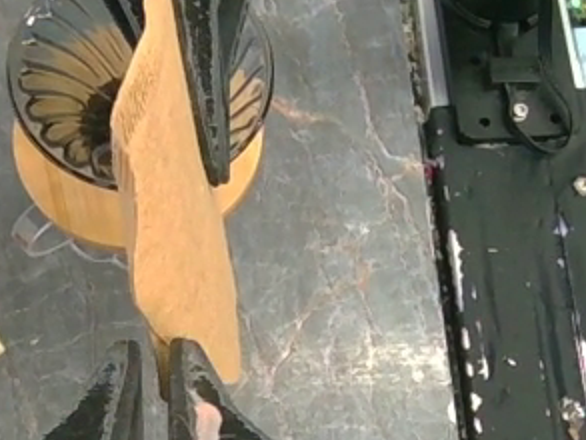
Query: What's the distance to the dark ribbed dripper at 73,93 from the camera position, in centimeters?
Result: 38.5 cm
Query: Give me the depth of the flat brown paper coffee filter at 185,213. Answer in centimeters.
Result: 16.2 cm
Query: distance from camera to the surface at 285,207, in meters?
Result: 0.503 m
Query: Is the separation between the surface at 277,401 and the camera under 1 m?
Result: yes
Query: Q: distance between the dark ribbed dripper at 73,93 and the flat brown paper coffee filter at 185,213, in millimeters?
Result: 243 mm
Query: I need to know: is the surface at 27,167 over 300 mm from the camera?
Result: yes
